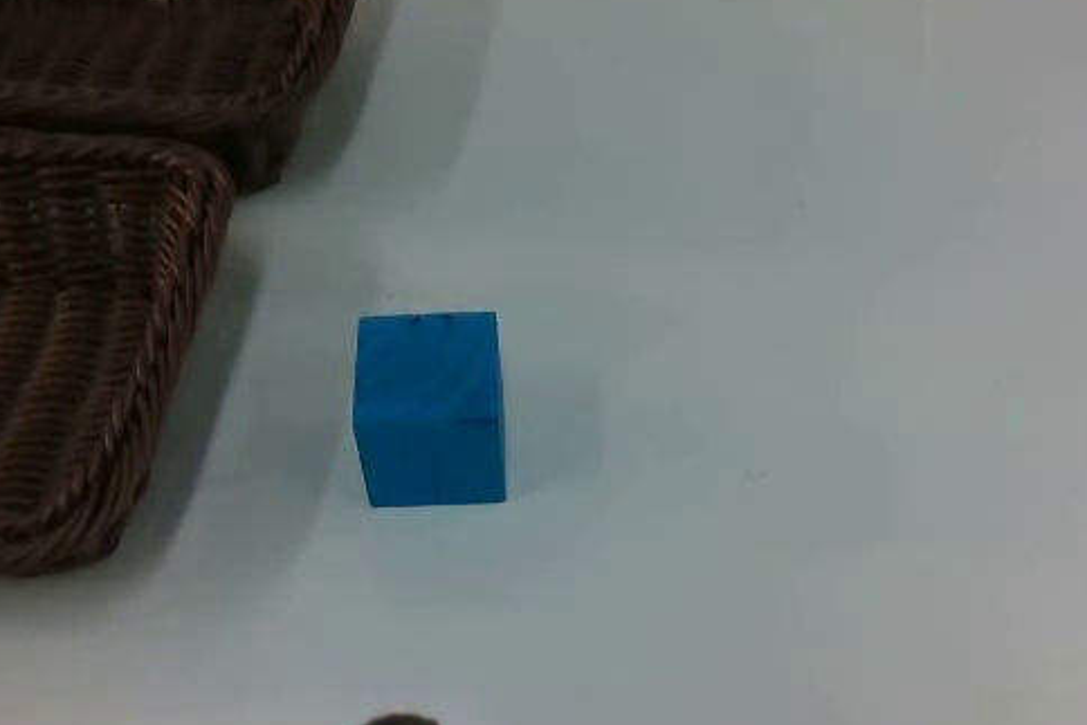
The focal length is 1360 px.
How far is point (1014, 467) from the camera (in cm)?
48.3
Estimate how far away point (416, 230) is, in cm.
57.9
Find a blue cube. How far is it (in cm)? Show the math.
Position in the image: (430, 369)
Edge pixels: (424, 314), (431, 503)
Span in the image = sqrt((431 - 424)**2 + (503 - 314)**2) = 189 px
True span ~ 6.6 cm
Depth = focal length * true span / span in the image = 1360 * 6.6 / 189 = 47.5 cm
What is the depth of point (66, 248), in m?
0.543
